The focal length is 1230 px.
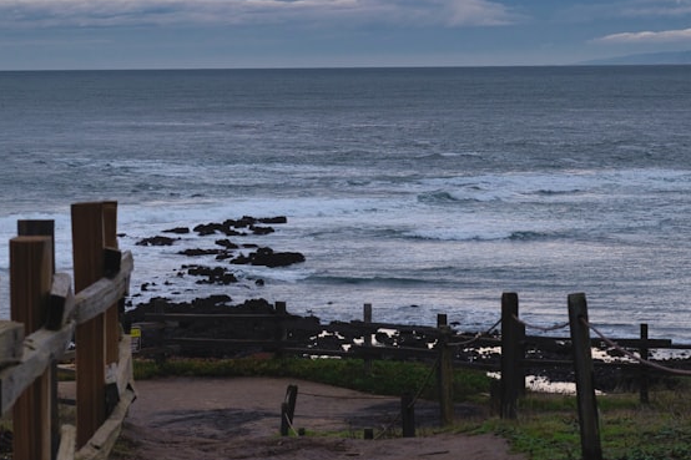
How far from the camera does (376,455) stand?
12588mm

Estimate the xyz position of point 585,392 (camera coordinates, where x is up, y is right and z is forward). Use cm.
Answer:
(-138, 204, 1059)

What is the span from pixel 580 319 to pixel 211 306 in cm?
2731

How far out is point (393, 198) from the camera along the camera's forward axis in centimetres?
6568

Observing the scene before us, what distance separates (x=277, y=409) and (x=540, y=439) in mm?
9764

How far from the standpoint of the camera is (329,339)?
99.3ft

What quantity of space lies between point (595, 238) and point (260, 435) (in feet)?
108

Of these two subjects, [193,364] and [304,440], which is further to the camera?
[193,364]

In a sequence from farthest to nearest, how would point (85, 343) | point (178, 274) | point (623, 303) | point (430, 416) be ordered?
point (178, 274) → point (623, 303) → point (430, 416) → point (85, 343)

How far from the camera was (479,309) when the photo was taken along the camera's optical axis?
35118 mm

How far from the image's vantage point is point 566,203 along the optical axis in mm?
63080

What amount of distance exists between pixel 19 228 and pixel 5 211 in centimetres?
5566

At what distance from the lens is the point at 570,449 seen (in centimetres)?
1169

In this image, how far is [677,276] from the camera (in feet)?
133

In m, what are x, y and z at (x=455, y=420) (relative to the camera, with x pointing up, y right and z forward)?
(-3.00, 1.73, 19.51)

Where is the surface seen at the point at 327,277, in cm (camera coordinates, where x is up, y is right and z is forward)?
(-164, -63, 4257)

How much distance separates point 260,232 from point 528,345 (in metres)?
37.6

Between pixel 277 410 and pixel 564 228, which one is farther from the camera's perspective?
pixel 564 228

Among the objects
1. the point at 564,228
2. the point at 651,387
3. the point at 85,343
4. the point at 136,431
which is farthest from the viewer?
the point at 564,228

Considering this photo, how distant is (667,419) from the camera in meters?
13.6

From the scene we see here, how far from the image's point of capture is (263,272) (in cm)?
4442

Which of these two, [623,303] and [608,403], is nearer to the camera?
[608,403]

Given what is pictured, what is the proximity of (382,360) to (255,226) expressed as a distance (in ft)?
93.7
